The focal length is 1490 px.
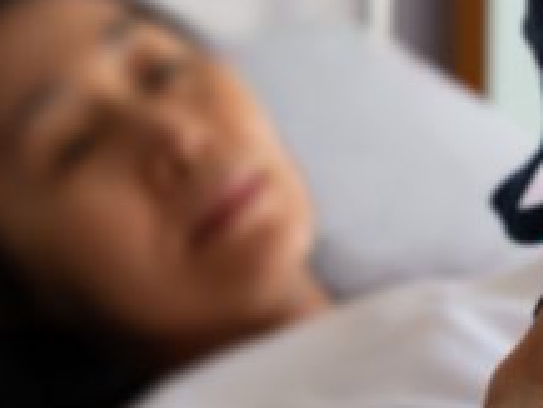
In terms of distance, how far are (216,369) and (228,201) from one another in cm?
14

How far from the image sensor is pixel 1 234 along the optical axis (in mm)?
1107

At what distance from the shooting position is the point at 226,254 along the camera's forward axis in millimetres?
1063

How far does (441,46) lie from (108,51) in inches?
23.1

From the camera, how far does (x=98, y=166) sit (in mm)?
1059

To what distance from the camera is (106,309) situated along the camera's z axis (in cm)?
110

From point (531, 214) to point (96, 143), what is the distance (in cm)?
52

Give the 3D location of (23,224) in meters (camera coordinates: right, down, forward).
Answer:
(-0.17, 0.01, 1.09)

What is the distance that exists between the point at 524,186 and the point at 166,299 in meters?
0.50

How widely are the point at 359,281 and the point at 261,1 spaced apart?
1.29 ft

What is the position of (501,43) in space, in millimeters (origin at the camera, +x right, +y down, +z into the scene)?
(230, -161, 1490)

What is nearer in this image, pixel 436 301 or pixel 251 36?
pixel 436 301

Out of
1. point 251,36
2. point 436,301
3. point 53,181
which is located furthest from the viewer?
point 251,36

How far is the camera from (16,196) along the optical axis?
3.56ft

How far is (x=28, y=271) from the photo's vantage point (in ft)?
3.66

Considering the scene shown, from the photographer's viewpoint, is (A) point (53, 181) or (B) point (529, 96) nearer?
(A) point (53, 181)

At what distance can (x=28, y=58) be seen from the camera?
42.7 inches

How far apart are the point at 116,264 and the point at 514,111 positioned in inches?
21.3

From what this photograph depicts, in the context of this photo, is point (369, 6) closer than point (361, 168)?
No

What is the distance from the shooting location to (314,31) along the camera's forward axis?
1.36 metres

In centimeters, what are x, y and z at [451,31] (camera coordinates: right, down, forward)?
(19, -18, 159)

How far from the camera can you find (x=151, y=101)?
1.09 m

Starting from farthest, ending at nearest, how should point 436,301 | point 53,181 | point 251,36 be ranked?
point 251,36
point 53,181
point 436,301
